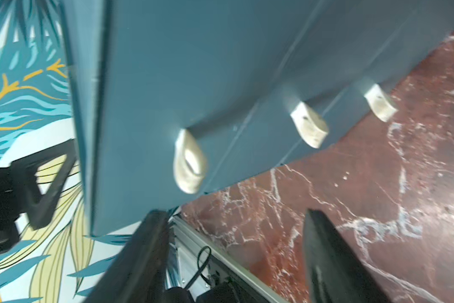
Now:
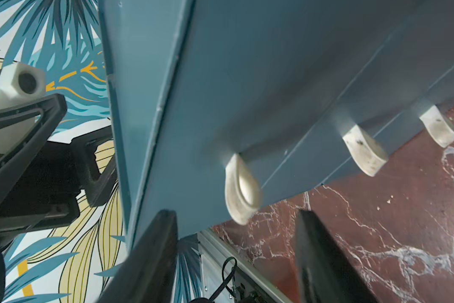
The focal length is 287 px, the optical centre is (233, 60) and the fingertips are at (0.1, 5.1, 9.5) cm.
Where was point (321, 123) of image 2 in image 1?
[266, 100]
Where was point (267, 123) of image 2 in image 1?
[208, 98]
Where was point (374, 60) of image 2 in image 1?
[301, 38]
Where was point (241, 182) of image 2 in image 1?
[188, 154]
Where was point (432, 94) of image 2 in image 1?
[372, 73]
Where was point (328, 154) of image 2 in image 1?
[281, 133]
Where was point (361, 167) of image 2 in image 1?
[306, 140]
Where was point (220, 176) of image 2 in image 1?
[170, 151]
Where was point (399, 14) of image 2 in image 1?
out of view
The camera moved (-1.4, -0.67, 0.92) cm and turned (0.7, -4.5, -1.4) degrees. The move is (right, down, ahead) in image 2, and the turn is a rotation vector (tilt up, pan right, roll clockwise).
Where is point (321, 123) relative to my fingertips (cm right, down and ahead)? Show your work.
Match in image 1: (266, 100)
Lens distortion: small
Corrected for the turn = (266, 100) rotated by (-0.7, 4.5, 1.4) degrees = (288, 105)
Parallax in x = 288 - 321 = -33 px
Pixels from centre = 288 - 233 = 55 px
Depth = (focal length * move right - pixels from centre * move ahead) / parallax = (287 * (-1.4) - 55 * 0.92) / (-33) = (-401.8 - 50.6) / (-33) = -452.4 / (-33) = 13.7 cm
Right of the camera: about 4.2 cm
Down from the camera: about 2.8 cm
Offset = (right, down, depth) - fingertips = (4.2, 2.8, 13.7) - (0.1, 5.1, 9.5) = (4.1, -2.3, 4.2) cm
If I closed now, would that point be between the fingertips? no
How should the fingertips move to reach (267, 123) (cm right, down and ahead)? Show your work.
Match in image 1: (208, 98)
Lens distortion: small
Corrected for the turn = (208, 98) rotated by (-0.7, 4.5, 1.4) degrees = (230, 101)
Parallax in x = 230 - 267 = -37 px
Pixels from centre = 230 - 233 = -3 px
Depth = (focal length * move right - pixels from centre * move ahead) / parallax = (287 * (-1.4) - (-3) * 0.92) / (-37) = (-401.8 - (-2.76)) / (-37) = -399.04 / (-37) = 10.8 cm
Right of the camera: about 1.3 cm
Down from the camera: about 2.2 cm
Offset = (right, down, depth) - fingertips = (1.3, 2.2, 10.8) - (0.1, 5.1, 9.5) = (1.2, -2.9, 1.3) cm
If I closed now, would that point be between the fingertips? no
